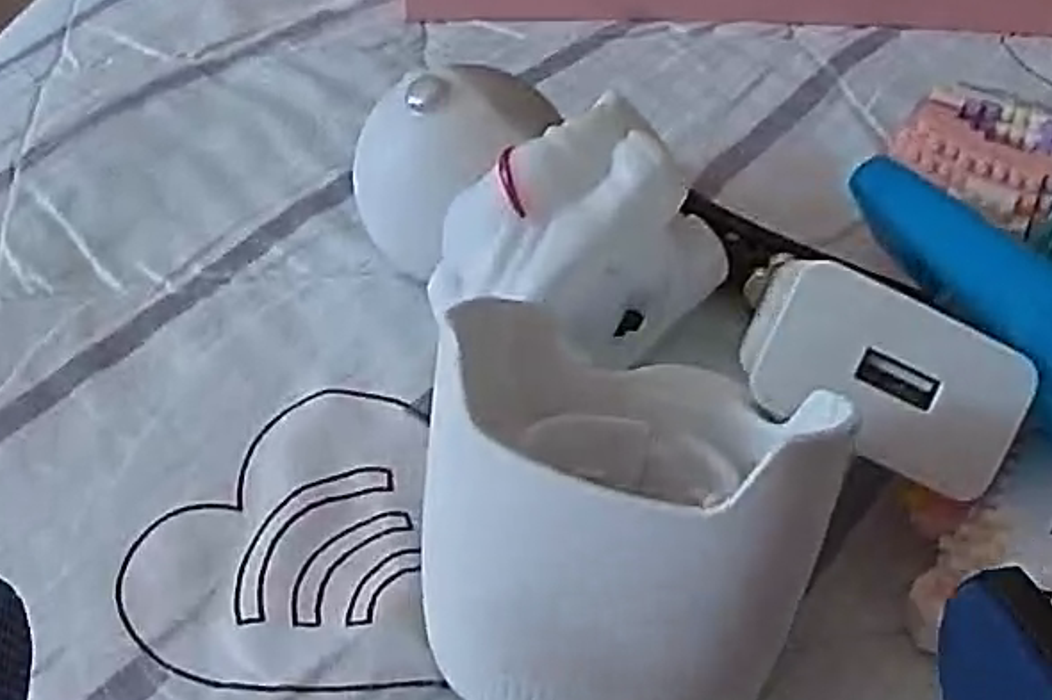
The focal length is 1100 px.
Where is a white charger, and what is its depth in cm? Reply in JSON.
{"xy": [942, 394], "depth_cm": 14.6}
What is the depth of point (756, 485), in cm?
11.8
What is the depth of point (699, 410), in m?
0.153
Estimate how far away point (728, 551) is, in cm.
12.0
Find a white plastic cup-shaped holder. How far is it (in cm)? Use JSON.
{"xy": [624, 538], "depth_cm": 12.2}
